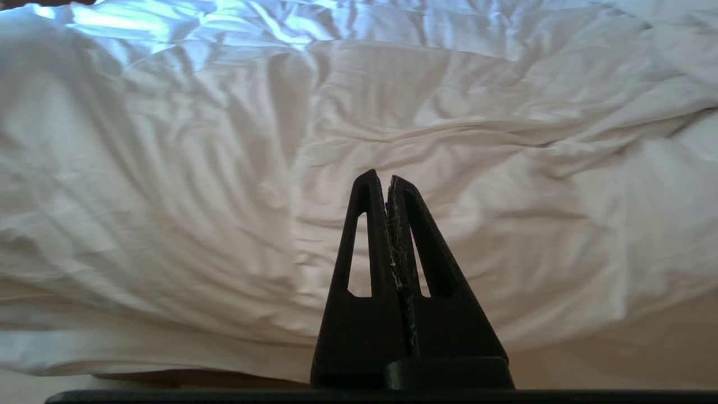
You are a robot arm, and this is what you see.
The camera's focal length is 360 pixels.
Prompt: Which object lies further away from the lens, the spot at pixel (592, 26) or the spot at pixel (625, 377)?
Response: The spot at pixel (592, 26).

Prompt: What is the distance between the camera and the spot at pixel (213, 325)?
Response: 0.356 m.

Prompt: Distance of the spot at pixel (137, 125) from the lens?
Response: 0.417 m.

Prompt: Give me the depth of the spot at pixel (679, 105).
Response: 0.401 m.

Prompt: Give me the depth of the spot at pixel (694, 101).
Response: 0.400 m.

